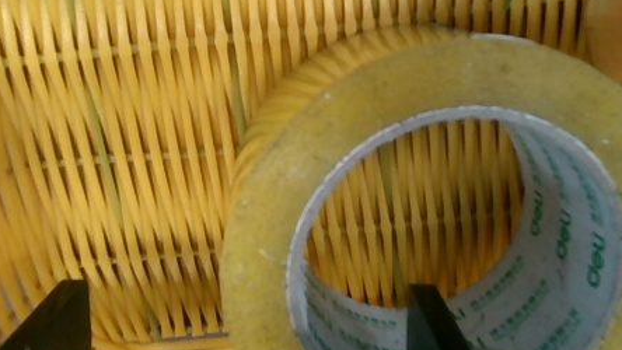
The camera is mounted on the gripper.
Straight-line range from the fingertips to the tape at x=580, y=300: 0.090 metres.
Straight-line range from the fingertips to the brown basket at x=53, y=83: 0.089 metres.
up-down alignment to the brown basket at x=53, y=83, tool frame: 0.064 metres up.
